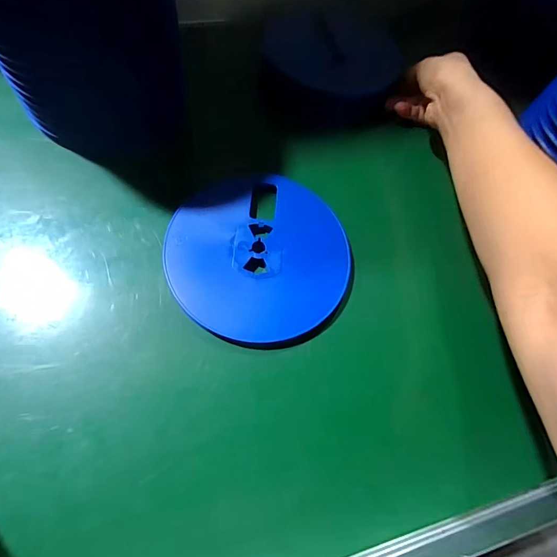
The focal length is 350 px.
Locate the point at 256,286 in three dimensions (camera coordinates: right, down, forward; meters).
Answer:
(-0.021, 0.007, 0.314)

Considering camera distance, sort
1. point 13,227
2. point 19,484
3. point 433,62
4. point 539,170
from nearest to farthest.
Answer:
point 19,484 → point 539,170 → point 13,227 → point 433,62

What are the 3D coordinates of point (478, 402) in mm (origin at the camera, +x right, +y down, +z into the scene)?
(199, 123, 369)

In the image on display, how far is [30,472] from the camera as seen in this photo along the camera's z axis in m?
0.245

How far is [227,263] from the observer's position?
31.5cm

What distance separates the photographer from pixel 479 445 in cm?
36.0

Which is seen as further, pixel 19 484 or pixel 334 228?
pixel 334 228

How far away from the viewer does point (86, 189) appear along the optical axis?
1.090 ft

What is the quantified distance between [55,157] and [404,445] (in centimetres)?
48.2

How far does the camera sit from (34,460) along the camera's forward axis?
0.248 m

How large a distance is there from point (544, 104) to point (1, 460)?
633 mm

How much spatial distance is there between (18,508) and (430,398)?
382 millimetres

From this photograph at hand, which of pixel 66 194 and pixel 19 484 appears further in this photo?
pixel 66 194

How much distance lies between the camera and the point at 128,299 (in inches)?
11.89

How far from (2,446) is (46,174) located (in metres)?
0.245

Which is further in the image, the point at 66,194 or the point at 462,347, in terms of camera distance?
the point at 462,347

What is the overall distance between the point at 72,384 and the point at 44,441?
0.138 ft

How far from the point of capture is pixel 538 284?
0.251m

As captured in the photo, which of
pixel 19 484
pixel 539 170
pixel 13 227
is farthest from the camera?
pixel 13 227

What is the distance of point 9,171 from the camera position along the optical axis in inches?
12.85

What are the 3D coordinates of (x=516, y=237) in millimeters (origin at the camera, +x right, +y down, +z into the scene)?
(176, -32, 268)

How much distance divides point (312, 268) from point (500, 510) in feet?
0.733

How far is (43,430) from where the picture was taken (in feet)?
0.844
